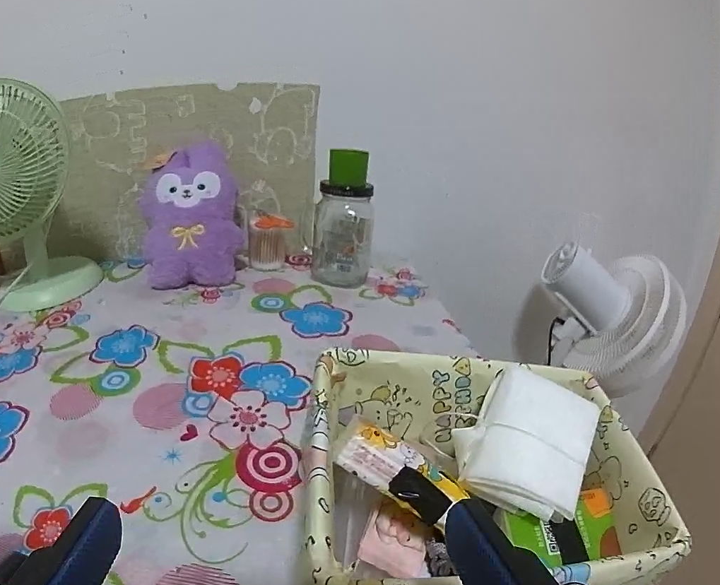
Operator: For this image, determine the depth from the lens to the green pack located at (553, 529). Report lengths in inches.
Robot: roughly 7.4 in
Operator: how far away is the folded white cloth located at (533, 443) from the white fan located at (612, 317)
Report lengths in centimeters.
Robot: roughly 59.6 cm
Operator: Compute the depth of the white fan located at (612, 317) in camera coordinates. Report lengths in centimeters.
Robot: roughly 68.2 cm
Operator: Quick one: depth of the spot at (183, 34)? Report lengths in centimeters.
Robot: roughly 55.0 cm
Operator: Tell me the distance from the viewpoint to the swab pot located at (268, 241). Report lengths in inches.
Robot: roughly 24.7 in
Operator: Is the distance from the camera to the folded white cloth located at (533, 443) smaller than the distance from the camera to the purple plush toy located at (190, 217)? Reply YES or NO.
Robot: YES
